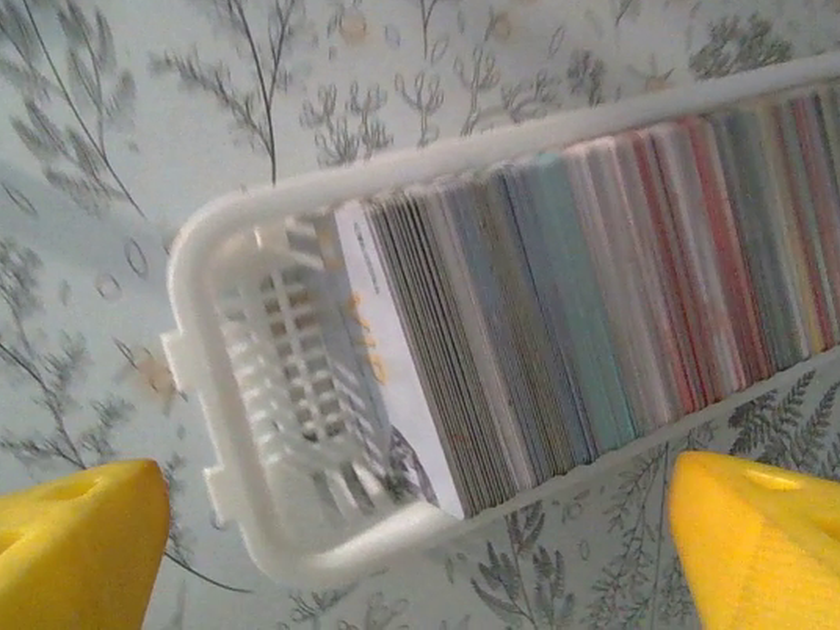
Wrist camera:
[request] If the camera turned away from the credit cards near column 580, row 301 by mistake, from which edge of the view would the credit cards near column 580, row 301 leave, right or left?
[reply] right
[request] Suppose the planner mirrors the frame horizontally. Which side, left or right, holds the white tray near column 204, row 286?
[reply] right
